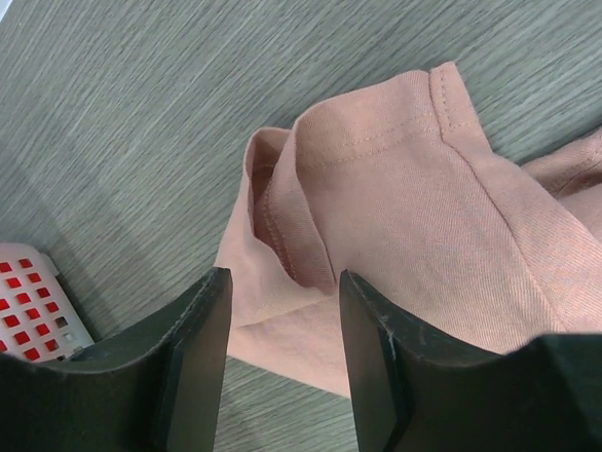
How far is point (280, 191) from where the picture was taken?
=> Approximately 0.161 m.
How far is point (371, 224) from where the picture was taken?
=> Approximately 0.148 m.
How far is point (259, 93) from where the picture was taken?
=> Approximately 0.180 m.
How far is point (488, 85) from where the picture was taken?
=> Approximately 0.145 m.
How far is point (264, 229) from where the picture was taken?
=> Approximately 0.168 m.
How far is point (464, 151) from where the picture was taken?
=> Approximately 0.136 m.
